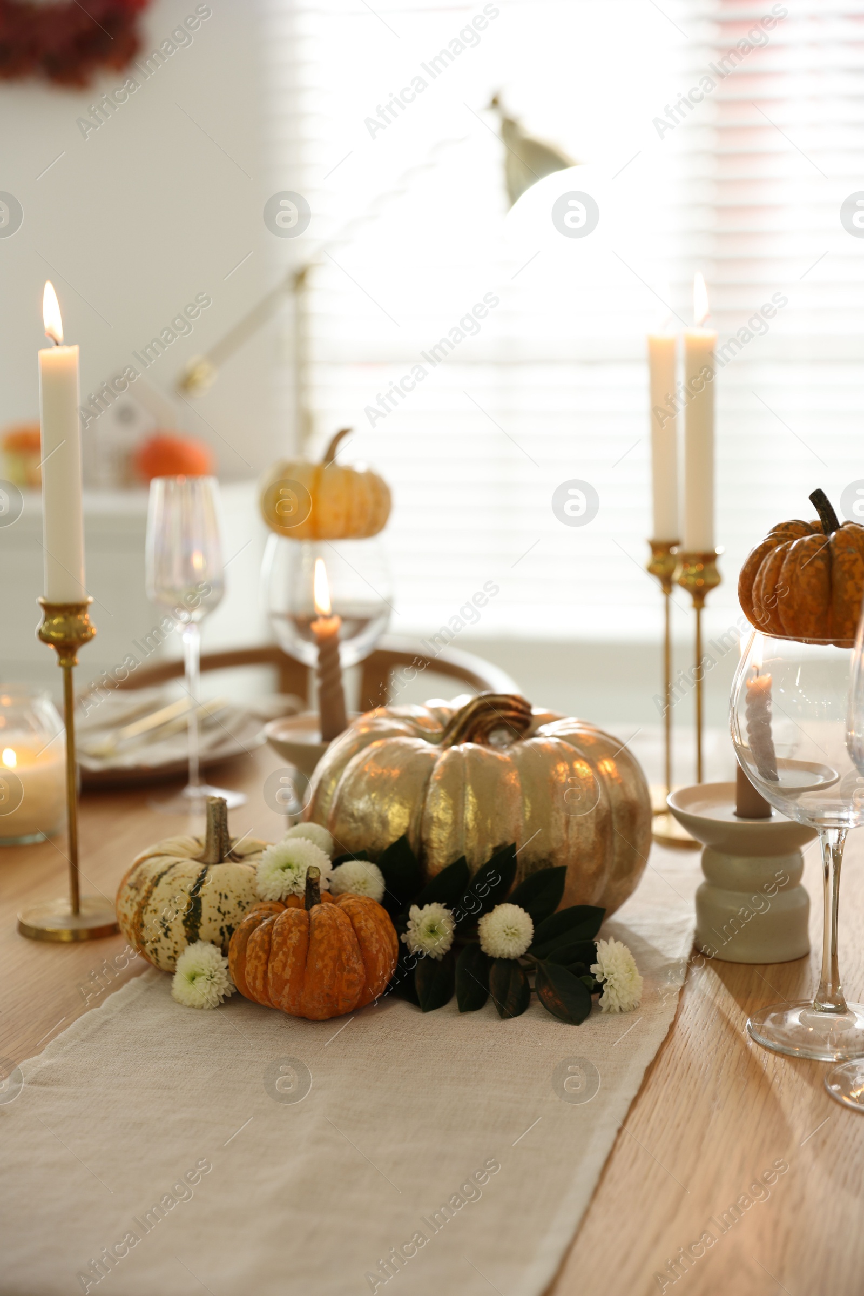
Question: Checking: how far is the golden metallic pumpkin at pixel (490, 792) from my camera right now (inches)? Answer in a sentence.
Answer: The golden metallic pumpkin at pixel (490, 792) sits 42.7 inches from the camera.

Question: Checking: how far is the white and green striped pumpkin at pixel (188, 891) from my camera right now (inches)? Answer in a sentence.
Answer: The white and green striped pumpkin at pixel (188, 891) sits 41.9 inches from the camera.

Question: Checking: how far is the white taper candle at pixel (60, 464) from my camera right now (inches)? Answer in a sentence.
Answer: The white taper candle at pixel (60, 464) sits 45.7 inches from the camera.

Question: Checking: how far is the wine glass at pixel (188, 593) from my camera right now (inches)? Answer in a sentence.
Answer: The wine glass at pixel (188, 593) sits 57.4 inches from the camera.

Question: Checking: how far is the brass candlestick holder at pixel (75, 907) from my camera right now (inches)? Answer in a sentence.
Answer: The brass candlestick holder at pixel (75, 907) sits 46.4 inches from the camera.

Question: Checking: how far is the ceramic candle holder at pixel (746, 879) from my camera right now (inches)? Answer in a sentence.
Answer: The ceramic candle holder at pixel (746, 879) sits 43.4 inches from the camera.

